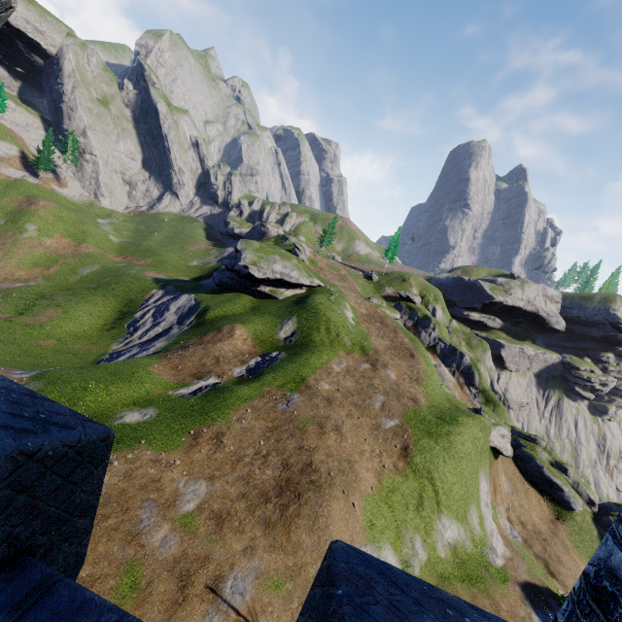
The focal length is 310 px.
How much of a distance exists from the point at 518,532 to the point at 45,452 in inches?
1493

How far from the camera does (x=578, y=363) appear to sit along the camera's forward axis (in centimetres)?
6444

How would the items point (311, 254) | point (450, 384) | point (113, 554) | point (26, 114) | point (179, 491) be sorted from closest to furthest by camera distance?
point (113, 554), point (179, 491), point (450, 384), point (311, 254), point (26, 114)

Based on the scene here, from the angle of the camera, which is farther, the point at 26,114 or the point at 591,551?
the point at 26,114

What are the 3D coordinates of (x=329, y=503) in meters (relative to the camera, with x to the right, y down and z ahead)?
(1.04, 10.57, 17.05)

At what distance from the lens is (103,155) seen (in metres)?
73.8

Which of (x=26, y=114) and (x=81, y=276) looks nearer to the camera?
(x=81, y=276)

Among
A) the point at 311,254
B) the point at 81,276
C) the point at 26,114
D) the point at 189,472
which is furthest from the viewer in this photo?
the point at 26,114

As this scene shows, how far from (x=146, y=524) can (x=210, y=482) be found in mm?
3678

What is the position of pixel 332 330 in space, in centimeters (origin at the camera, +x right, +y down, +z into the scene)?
(253, 231, 3603)

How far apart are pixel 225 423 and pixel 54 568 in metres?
20.6

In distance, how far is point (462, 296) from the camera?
6600 centimetres

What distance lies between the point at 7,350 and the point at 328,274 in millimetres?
43228

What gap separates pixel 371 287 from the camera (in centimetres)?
6231

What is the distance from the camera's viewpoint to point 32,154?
66.3 m

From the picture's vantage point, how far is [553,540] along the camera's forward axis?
92.4 ft

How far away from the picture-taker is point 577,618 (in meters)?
3.01

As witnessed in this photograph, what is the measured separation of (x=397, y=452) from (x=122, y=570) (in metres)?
17.4

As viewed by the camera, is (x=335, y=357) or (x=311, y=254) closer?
(x=335, y=357)

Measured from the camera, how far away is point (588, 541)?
29.4 m

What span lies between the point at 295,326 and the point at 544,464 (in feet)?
100

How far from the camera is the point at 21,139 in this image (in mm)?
66250

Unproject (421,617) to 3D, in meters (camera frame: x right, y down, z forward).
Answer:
(0.53, 1.46, 1.48)
